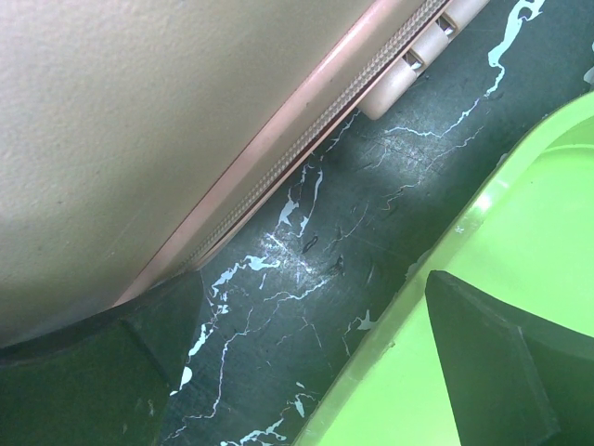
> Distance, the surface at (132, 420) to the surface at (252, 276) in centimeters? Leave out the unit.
17
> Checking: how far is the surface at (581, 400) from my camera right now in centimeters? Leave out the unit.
6
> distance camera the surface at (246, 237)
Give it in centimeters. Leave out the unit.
26
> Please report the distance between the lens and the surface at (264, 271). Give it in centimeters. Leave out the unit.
26
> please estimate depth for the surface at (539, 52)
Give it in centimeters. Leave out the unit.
21
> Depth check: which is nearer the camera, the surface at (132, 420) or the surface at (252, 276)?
surface at (132, 420)
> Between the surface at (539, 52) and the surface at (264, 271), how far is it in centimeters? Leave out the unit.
20
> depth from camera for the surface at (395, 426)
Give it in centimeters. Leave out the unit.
26
